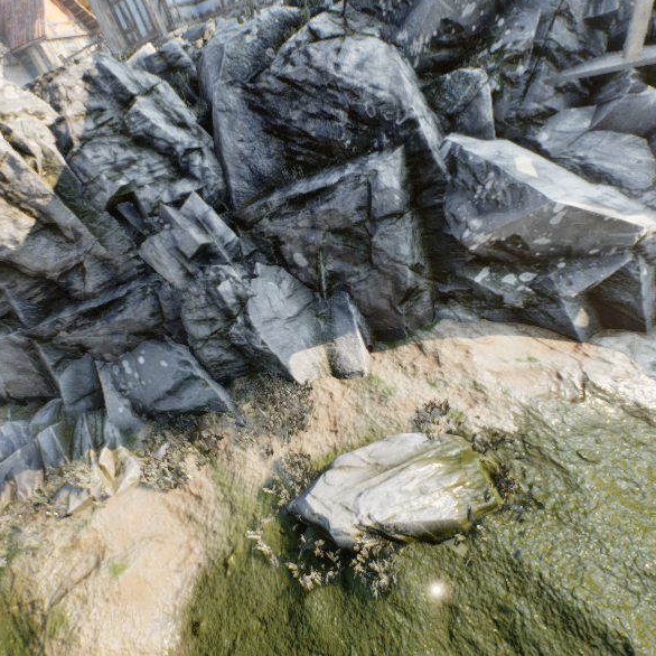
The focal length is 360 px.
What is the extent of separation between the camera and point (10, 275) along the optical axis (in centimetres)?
846

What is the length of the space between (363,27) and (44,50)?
75.9ft

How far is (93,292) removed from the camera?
29.2ft

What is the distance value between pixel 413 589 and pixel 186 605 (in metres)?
4.19

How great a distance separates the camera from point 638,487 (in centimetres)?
706

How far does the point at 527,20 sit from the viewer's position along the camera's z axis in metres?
9.30

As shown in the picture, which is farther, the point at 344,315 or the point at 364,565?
the point at 344,315

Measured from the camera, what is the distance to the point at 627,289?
10.2 meters

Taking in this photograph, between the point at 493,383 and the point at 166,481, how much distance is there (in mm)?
8171

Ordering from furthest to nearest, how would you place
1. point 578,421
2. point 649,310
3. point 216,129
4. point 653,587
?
point 649,310 → point 216,129 → point 578,421 → point 653,587

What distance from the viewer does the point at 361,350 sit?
945 cm

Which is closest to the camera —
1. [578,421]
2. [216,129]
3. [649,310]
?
[578,421]

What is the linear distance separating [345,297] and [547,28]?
27.8ft

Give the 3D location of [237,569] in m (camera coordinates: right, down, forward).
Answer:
(-1.77, 4.73, 6.86)

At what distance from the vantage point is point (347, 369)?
9.46 meters

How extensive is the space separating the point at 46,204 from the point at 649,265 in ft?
51.0

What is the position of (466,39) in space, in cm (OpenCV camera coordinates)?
(355, -741, 951)

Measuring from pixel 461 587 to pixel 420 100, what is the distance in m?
10.4

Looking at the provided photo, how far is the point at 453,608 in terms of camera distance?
588 centimetres

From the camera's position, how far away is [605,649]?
5.35 metres

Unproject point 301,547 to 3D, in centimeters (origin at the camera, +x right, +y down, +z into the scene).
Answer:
(-51, 422, 676)

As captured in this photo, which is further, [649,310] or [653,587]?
[649,310]

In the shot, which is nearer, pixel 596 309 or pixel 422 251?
pixel 422 251
